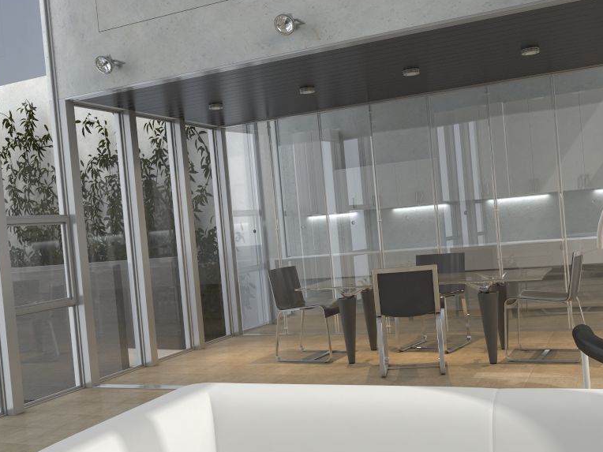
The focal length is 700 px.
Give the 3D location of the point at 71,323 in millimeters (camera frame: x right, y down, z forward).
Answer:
(-2133, 901, 6486)

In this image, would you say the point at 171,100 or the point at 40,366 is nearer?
the point at 40,366

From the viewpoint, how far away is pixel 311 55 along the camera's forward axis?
569cm

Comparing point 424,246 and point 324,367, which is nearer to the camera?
point 324,367

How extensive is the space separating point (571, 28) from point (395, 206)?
3036 mm

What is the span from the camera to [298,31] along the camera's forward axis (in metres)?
5.49

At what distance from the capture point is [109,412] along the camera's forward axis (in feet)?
18.0

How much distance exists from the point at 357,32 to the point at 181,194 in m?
3.58

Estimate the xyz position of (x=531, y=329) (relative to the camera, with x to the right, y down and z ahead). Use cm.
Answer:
(247, 111, 747)

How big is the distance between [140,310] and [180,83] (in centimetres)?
249

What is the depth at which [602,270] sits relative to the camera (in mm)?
7162

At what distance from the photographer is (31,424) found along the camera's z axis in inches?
209

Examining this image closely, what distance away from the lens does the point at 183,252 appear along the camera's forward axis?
819cm

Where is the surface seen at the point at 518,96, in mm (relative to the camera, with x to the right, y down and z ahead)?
(2311, -1374, 7456)

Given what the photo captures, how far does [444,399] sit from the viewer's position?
234cm

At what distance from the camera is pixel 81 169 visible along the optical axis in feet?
22.3

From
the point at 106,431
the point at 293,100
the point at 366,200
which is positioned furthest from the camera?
the point at 366,200

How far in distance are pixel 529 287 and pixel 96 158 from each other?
469 cm

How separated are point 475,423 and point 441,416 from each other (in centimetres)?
11

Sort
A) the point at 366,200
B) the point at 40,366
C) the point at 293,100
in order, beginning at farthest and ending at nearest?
the point at 366,200 > the point at 293,100 > the point at 40,366

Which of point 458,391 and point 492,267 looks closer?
point 458,391

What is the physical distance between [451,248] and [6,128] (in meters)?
4.70

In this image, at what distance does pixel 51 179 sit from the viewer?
642 cm
